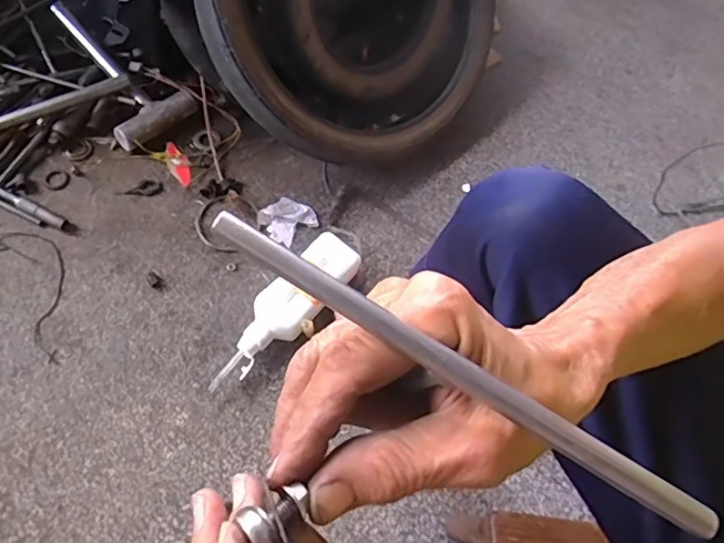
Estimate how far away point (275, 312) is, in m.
0.731
